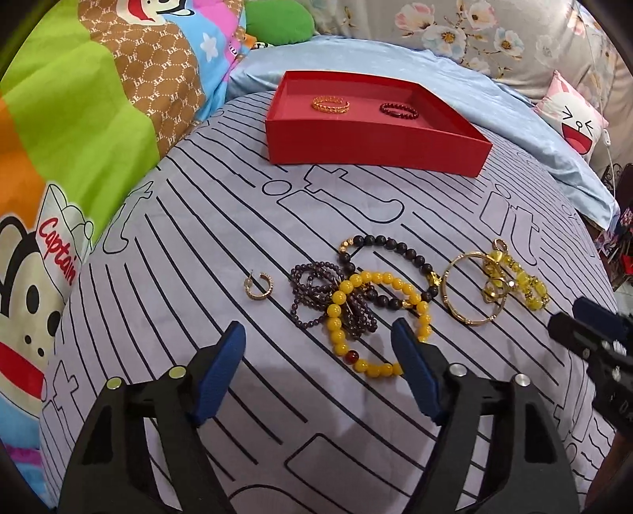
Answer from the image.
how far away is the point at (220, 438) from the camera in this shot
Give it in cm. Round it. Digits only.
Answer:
10
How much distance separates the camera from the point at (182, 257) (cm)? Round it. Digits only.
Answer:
16
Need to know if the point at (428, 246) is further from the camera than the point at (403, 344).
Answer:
Yes
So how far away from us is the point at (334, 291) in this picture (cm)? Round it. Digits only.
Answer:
14
